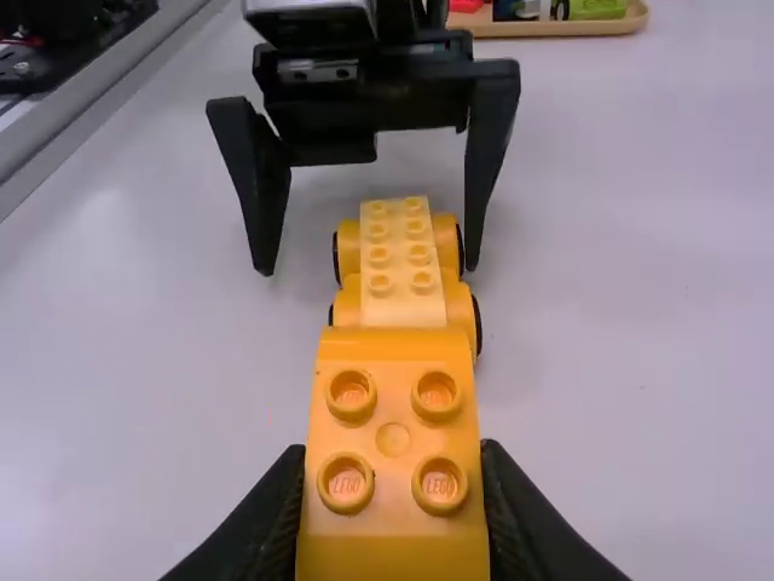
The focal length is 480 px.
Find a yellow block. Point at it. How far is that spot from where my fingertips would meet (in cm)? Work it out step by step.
Where the fingertips would meet: pixel (391, 470), depth ~ 9.5 cm
Yellow block: pixel (393, 490), depth ~ 8.1 cm
Forward = object depth - fingertip depth = 8.1 - 9.5 = -1.4 cm
Right of the fingertips ~ 0.0 cm
Down from the fingertips ~ -0.1 cm
Total distance = sqrt(forward**2 + right**2 + down**2) = sqrt((-1.4)**2 + 0.0**2 + (-0.1)**2) = 1.4 cm
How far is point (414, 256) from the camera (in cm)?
19.0
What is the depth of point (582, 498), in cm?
16.3
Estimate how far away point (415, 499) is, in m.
0.079
